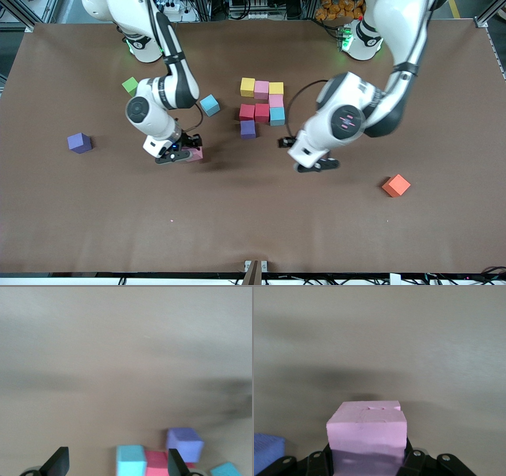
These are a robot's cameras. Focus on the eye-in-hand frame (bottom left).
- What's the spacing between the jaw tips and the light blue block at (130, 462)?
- roughly 245 millimetres
